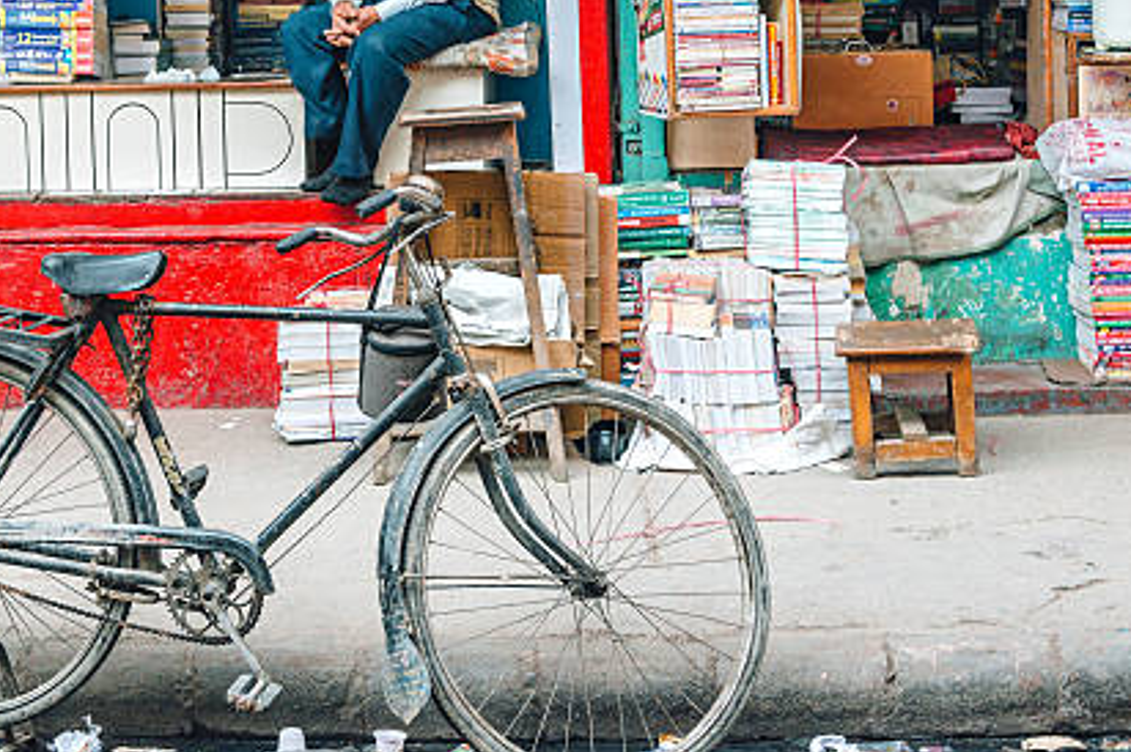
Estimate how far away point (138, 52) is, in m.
9.258
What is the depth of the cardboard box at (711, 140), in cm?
850.0
